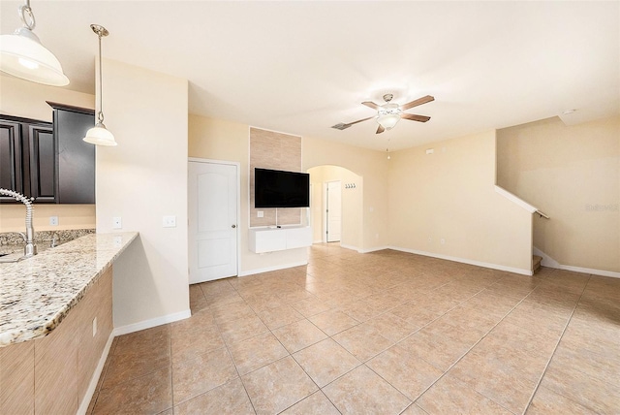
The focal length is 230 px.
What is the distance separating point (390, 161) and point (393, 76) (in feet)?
14.1

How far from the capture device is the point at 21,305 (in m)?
0.74

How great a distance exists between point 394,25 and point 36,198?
4.12 metres

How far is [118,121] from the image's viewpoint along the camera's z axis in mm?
2408

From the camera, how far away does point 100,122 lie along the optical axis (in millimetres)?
1974

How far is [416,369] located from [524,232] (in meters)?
4.11

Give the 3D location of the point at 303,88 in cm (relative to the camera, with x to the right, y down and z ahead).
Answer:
(-8, -155, 295)

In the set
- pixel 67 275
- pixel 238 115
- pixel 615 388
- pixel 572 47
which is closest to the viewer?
pixel 67 275

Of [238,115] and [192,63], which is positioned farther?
[238,115]

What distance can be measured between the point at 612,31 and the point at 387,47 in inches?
74.6

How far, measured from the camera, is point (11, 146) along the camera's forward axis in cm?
246

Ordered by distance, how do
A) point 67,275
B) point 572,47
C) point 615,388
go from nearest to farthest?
1. point 67,275
2. point 615,388
3. point 572,47

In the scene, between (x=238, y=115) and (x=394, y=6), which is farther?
(x=238, y=115)

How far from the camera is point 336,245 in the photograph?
720 centimetres

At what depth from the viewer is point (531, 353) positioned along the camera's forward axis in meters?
2.10

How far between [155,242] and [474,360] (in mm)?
3413

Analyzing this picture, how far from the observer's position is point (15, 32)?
1.11m

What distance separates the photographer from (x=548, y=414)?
4.96 ft

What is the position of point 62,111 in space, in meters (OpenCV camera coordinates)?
(-2.67, -1.03, 2.43)

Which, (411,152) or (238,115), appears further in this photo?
(411,152)

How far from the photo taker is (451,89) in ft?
9.70

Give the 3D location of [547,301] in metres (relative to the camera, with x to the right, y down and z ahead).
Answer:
(3.34, 1.31, 3.16)

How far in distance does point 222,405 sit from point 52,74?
234 cm
